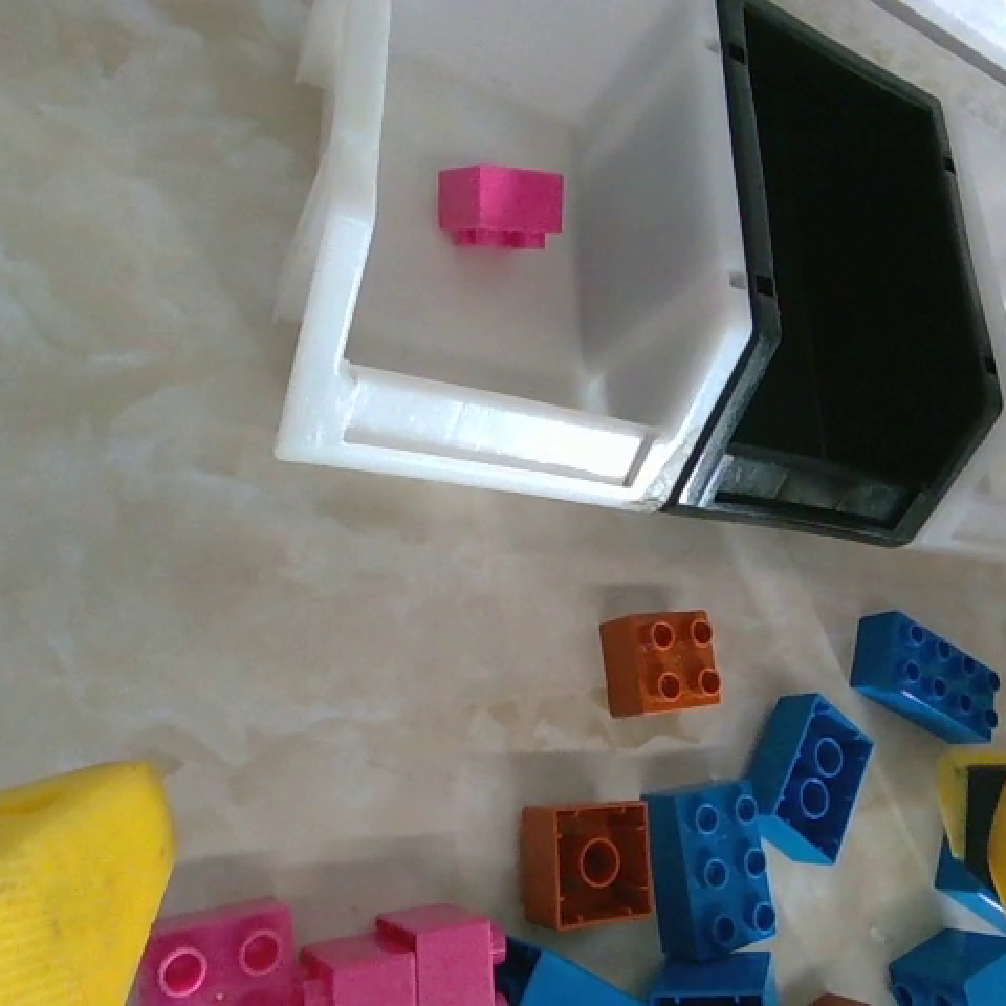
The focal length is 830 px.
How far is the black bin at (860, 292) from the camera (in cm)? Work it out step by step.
Real size ≈ 18.5 cm
Edges: (824, 533), (874, 66)
Size in the image = sqrt((874 - 824)^2 + (533 - 66)^2) = 470 px
Distance = focal length * real size / size in the image = 830 * 18.5 / 470 = 32.7 cm
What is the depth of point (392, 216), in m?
0.279
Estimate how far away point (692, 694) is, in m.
0.266
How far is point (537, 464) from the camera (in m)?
0.246
